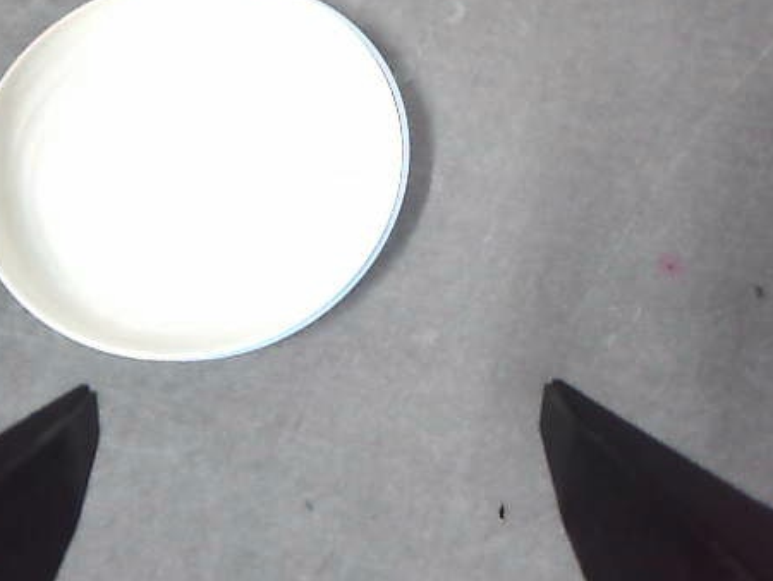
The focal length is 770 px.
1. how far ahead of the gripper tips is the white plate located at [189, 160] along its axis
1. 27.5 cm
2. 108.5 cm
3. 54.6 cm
1. 27.5 cm
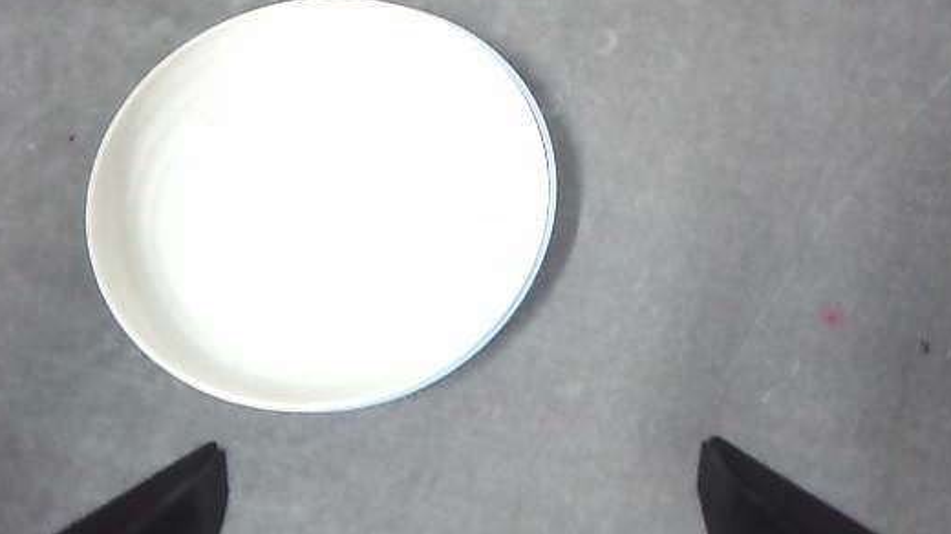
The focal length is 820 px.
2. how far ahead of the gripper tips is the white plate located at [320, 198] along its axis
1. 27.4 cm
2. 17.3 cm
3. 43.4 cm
1. 27.4 cm
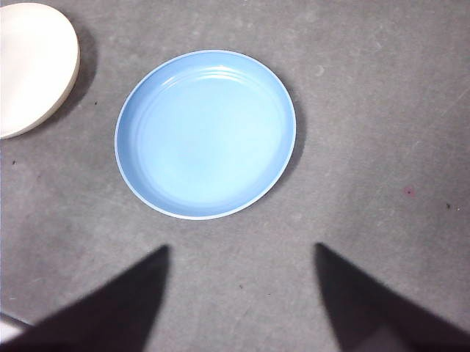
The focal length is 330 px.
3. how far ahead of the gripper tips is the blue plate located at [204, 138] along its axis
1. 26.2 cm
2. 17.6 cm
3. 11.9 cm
1. 26.2 cm
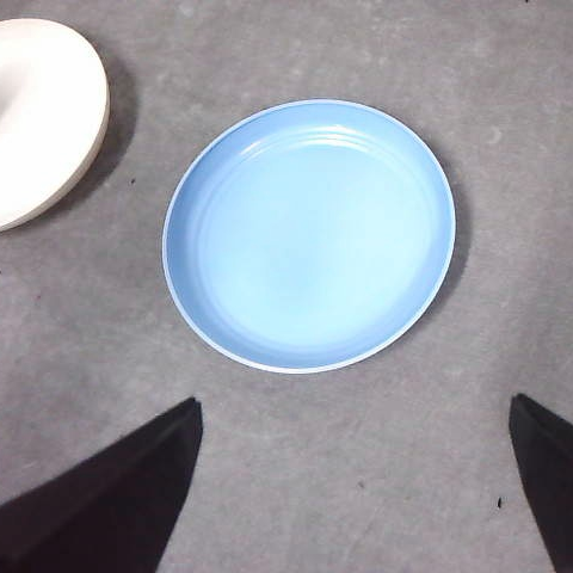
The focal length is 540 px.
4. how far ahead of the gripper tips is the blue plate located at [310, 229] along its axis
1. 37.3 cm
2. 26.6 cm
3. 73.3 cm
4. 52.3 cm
2. 26.6 cm
